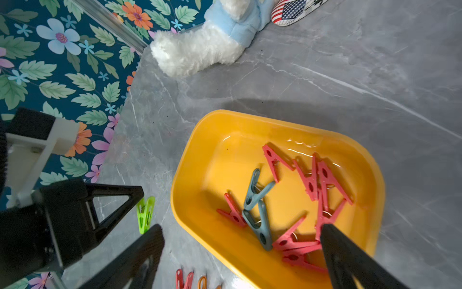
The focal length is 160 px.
[request] Project the fingertip-to-storage box at 199,155 vector onto the approach axis: how long is it in mm? Reply in plain English.
[reply] The forward distance from the fingertips along the gripper's axis to the storage box at 199,155 is 173 mm.
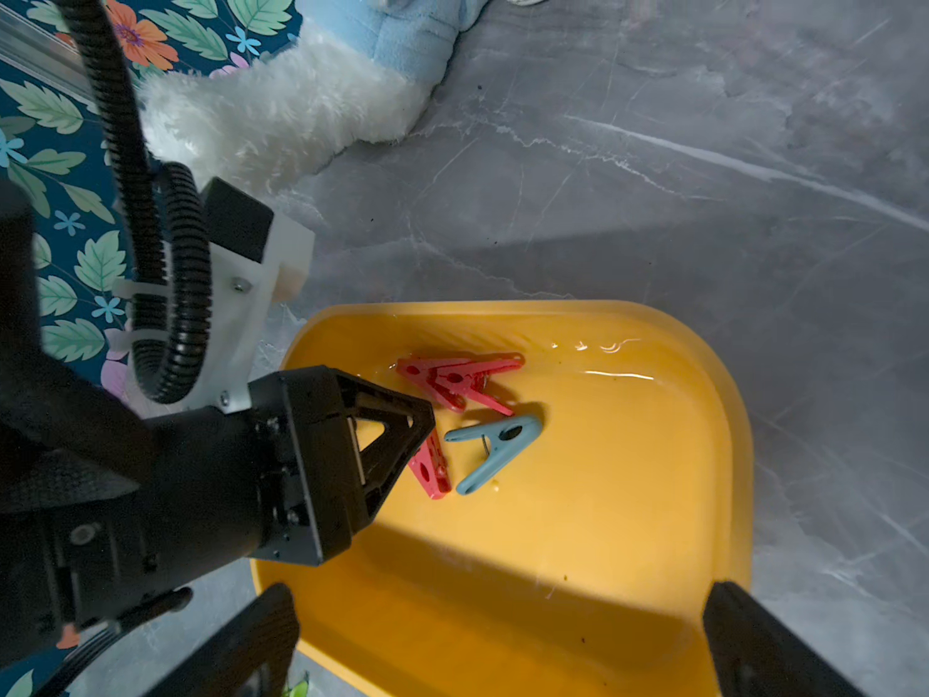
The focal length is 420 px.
[request] Project the fingertip-to-white teddy bear at 287,116 vector onto the approach axis: how long is it in mm? Reply in plain English.
[reply] The forward distance from the fingertips along the gripper's axis to the white teddy bear at 287,116 is 208 mm.
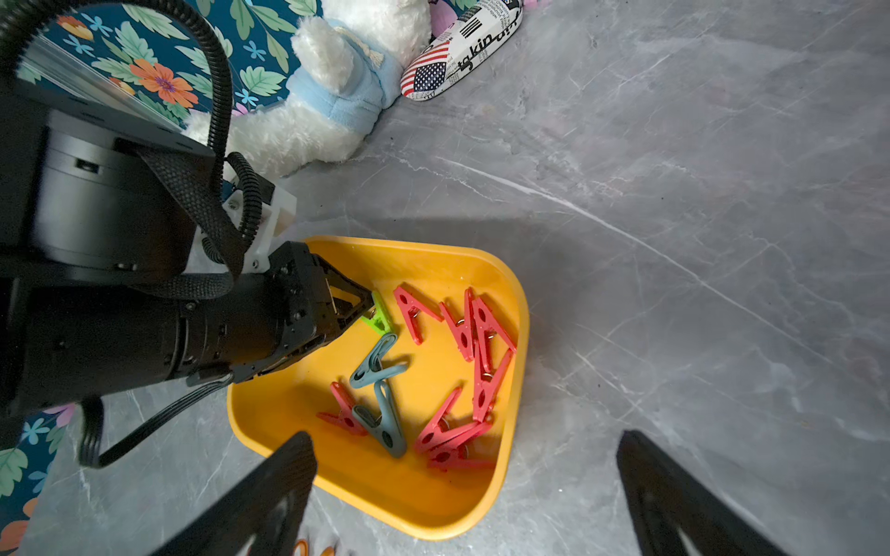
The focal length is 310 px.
[request] Project the fingertip-to-green clothespin vector onto the approach axis: how long is it in mm? Reply in plain English.
[reply] The forward distance from the fingertips along the gripper's axis to the green clothespin is 182 mm.
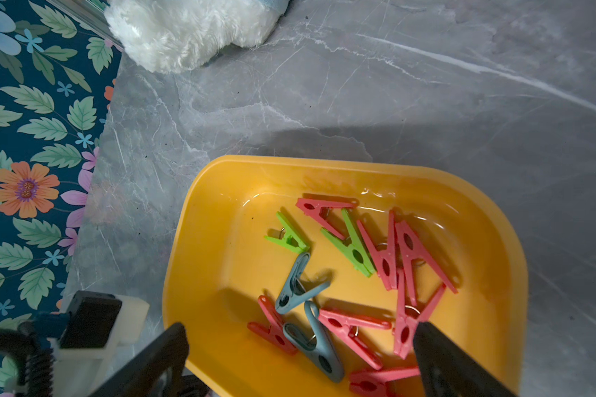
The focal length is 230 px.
[request] Project the fingertip-to-yellow storage box at 210,222 vector onto the approach axis: how long is it in mm? Reply in plain English.
[reply] The forward distance from the fingertips along the gripper's axis to the yellow storage box at 210,222 is 144 mm.
